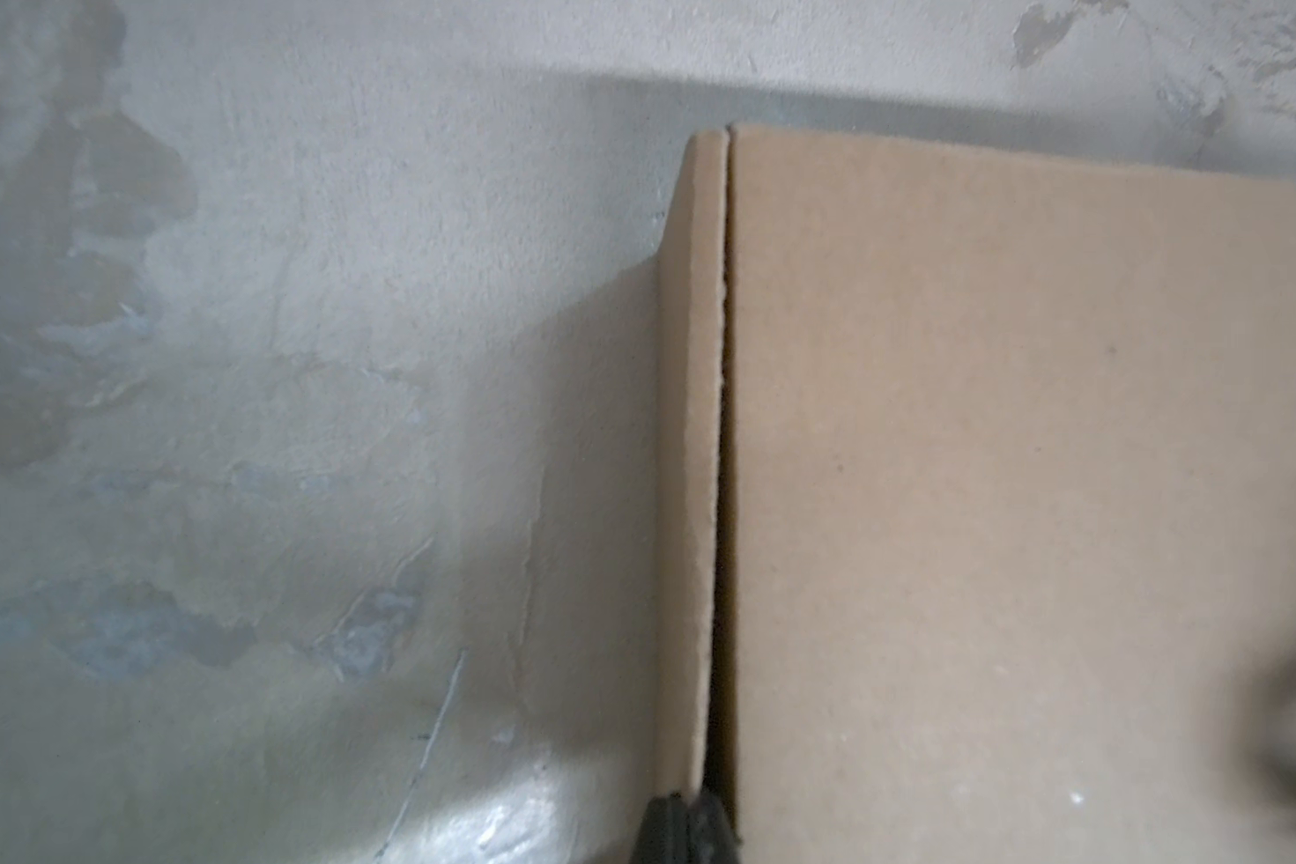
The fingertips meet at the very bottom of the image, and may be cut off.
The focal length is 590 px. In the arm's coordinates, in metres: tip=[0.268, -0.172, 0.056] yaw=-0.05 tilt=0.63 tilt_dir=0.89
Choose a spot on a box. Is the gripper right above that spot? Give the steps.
Box: pixel (1065, 549)
Going straight down, the gripper lands at: (599, 737)
Error right in the picture ≈ 0.068 m
Error up in the picture ≈ 0.041 m
Picture right, in the arm's axes = (cos(yaw), sin(yaw)) = (cos(-0.05), sin(-0.05)) = (0.999, -0.050)
Picture up, in the arm's axes = (-sin(yaw), cos(yaw)) = (0.050, 0.999)
Move = error right × picture right + error up × picture up = 0.068 × (0.999, -0.050) + 0.041 × (0.050, 0.999) = (0.070, 0.038) m
Goal = tip + move = (0.268, -0.172) + (0.070, 0.038) = (0.338, -0.134) m
Distance to move = √(0.070² + 0.038²) = 0.080 m
Lined up (within 0.02 m)? 0.080 ≥ 0.02, so no
